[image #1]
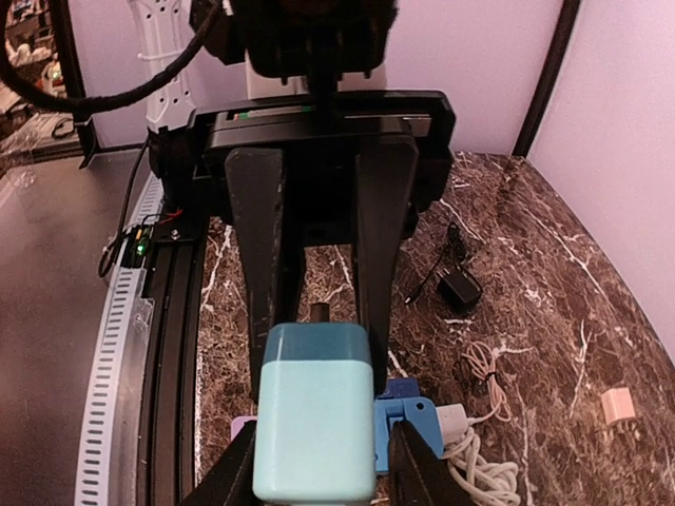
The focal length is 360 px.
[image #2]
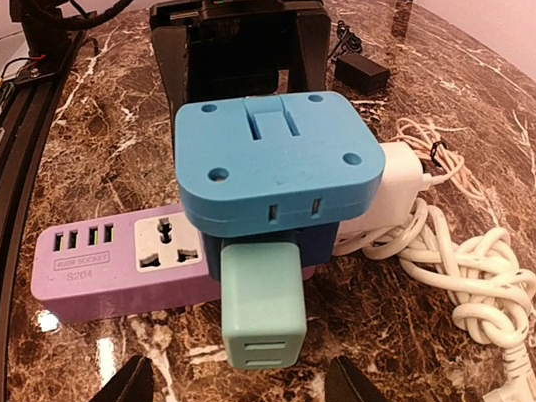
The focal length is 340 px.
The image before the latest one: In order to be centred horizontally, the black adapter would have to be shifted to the left.
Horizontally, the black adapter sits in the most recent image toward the right.
